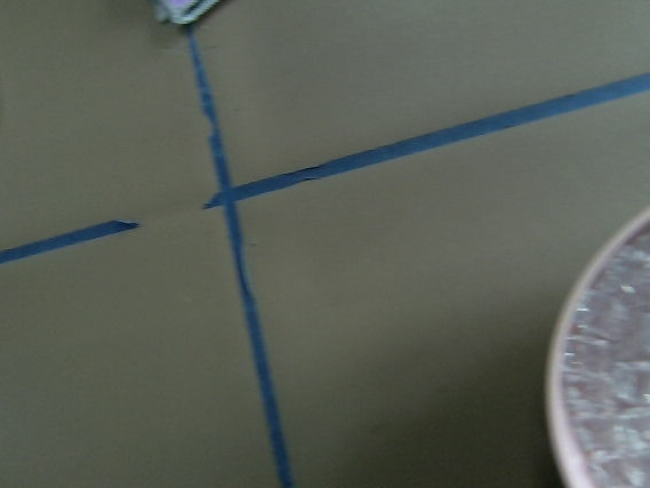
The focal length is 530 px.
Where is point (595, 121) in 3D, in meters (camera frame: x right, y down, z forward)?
(0.161, -0.073, 0.318)

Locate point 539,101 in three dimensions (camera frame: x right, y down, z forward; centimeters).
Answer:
(13.1, -8.7, 32.6)

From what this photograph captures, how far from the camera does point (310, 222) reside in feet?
1.175

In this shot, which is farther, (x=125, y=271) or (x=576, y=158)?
(x=125, y=271)

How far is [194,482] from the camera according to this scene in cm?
37.2

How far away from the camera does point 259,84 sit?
0.370 m

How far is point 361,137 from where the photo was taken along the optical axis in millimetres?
352

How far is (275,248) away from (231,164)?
0.226 ft

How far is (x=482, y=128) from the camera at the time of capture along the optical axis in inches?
13.14

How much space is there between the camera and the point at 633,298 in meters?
0.261

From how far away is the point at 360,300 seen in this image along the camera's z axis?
348mm

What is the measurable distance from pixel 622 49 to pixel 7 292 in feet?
1.532

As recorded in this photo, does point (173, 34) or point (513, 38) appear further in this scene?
point (173, 34)

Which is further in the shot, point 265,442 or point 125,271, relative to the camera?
point 125,271

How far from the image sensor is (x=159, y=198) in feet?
1.266

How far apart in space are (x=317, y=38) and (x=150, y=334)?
241 millimetres

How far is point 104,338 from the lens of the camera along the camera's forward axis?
393 millimetres

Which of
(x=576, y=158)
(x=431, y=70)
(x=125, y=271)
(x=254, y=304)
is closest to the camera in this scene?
(x=576, y=158)

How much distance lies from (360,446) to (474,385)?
8.4 cm

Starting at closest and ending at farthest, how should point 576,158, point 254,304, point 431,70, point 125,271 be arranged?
point 576,158 → point 431,70 → point 254,304 → point 125,271

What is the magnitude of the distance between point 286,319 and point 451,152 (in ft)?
0.507

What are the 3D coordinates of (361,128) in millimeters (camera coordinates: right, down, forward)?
(24, -77, 352)

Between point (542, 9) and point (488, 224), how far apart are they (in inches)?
5.36
